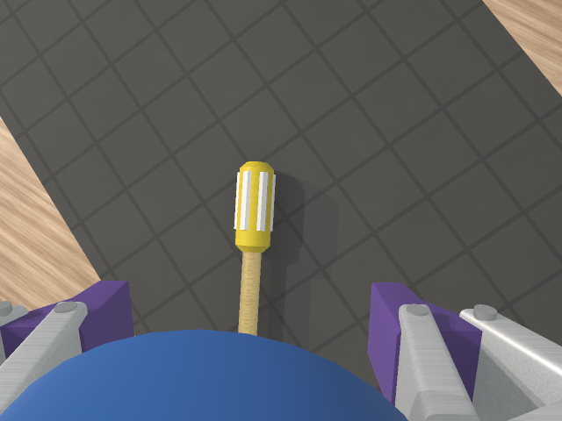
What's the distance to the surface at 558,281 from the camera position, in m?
Somewhere near 0.163 metres.

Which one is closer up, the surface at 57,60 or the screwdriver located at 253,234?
The screwdriver located at 253,234 is the nearer one.

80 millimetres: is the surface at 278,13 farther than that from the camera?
Yes.

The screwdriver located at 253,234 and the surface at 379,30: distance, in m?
Best guess: 0.115 metres.

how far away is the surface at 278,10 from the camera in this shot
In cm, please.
Maybe 18.4 centimetres.

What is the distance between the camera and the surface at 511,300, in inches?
6.5 inches, roughly.

